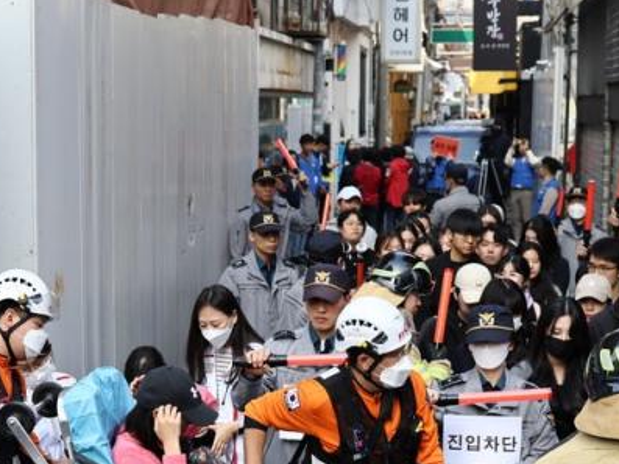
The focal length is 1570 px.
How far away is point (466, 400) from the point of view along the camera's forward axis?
691 cm

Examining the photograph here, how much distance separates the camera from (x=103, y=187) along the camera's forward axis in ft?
29.5

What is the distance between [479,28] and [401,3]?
4878 millimetres

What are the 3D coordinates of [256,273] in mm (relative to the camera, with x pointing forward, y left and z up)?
(10233, 345, -268)

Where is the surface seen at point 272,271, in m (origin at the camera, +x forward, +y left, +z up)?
(10.35, 0.25, -0.26)

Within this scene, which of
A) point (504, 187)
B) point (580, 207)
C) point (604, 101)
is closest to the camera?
point (580, 207)

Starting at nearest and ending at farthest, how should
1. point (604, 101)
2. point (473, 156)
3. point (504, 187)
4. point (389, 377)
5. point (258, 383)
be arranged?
point (389, 377), point (258, 383), point (604, 101), point (504, 187), point (473, 156)

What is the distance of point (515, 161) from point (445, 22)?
52.9m

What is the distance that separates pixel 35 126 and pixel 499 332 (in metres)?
2.41

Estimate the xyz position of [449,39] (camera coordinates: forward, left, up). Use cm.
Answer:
(5862, -508, 702)

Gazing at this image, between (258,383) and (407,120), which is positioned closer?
(258,383)

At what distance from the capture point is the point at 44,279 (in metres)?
7.67

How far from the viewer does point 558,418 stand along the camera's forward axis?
782cm

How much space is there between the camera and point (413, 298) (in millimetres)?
9161

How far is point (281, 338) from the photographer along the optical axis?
8.41 m

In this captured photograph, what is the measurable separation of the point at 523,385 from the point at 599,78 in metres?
14.3

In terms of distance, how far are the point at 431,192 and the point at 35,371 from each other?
1466 centimetres

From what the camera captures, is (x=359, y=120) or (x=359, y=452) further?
(x=359, y=120)

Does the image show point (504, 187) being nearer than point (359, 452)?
No

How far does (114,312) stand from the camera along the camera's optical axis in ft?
30.1

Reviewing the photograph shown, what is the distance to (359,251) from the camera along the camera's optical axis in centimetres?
1299

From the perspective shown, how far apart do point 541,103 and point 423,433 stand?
37341 mm

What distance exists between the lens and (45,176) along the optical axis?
766 cm
